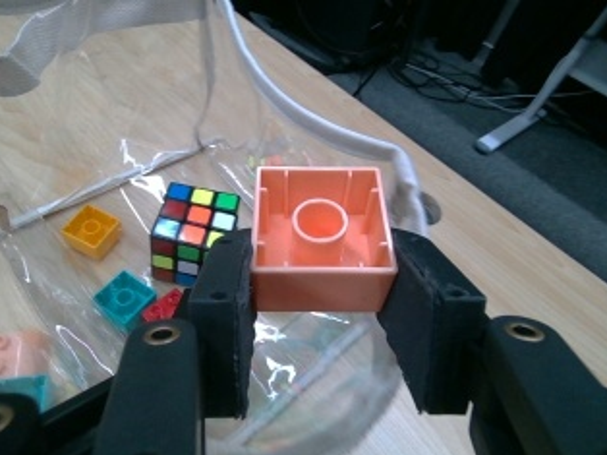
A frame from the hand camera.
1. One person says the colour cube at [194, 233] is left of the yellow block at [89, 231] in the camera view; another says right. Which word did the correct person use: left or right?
Right.
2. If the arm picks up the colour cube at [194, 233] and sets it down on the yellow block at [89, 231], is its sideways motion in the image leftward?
Yes.
